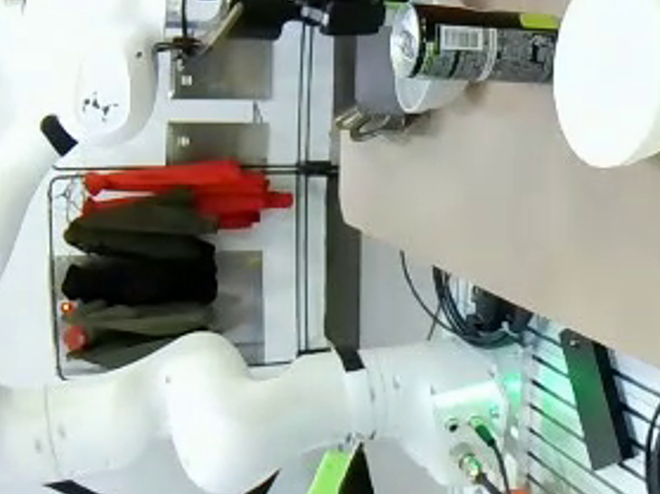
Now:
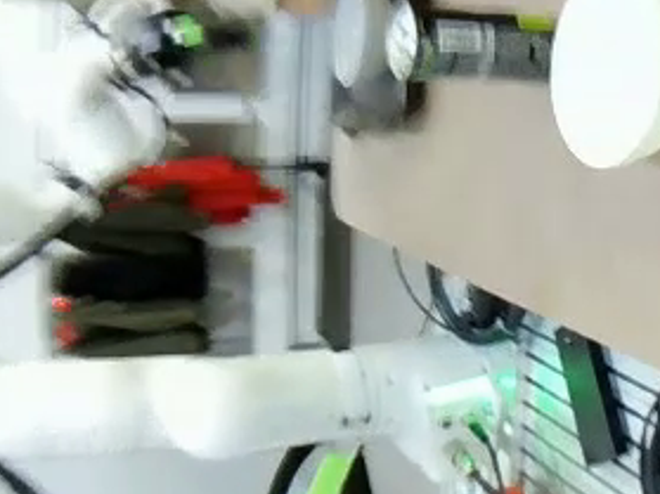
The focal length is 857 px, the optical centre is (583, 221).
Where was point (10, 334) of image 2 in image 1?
[20, 339]
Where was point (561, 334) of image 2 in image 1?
[566, 337]
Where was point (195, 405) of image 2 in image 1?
[204, 410]
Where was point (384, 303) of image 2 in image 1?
[391, 307]
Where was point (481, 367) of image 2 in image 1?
[488, 370]
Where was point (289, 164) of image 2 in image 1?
[296, 167]
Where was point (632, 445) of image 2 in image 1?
[638, 448]
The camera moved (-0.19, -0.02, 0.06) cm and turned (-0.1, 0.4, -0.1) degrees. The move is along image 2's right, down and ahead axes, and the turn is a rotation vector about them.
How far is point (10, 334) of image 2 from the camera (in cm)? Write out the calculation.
Same point in image 1: (20, 339)
Lens distortion: too large to triangulate
Estimated depth ≈ 347.1 cm
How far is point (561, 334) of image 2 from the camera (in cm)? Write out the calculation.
Same point in image 1: (566, 337)
Lens distortion: small
Without the rotation = (566, 337) rotated by (0.1, -0.4, 0.1) degrees = (560, 335)
Shift in x = 560 - 561 = -1 px, too small to triangulate
Estimated depth ≈ 87.3 cm
